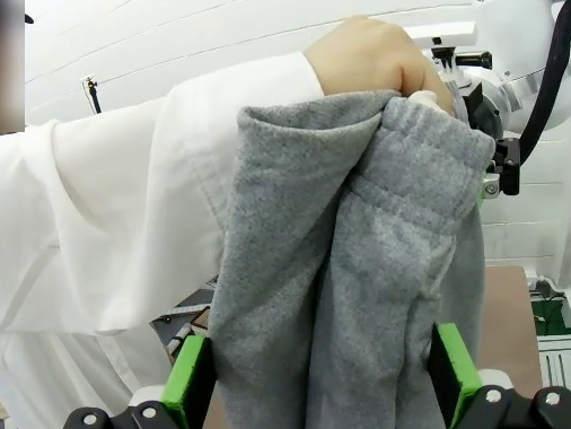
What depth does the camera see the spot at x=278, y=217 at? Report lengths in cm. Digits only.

12.3

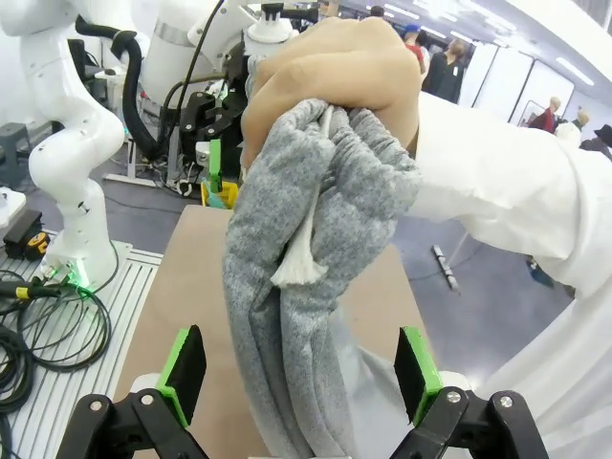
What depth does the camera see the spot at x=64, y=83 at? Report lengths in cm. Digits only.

52.1

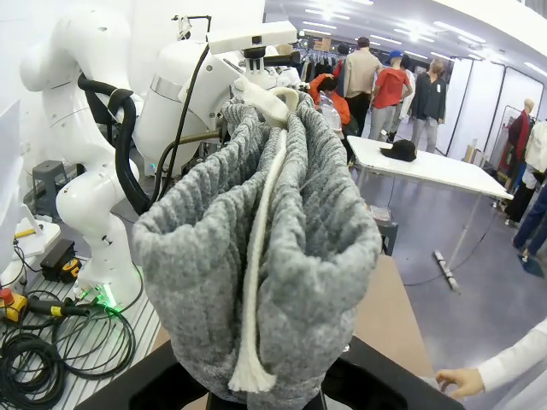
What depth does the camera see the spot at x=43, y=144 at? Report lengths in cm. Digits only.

243.7

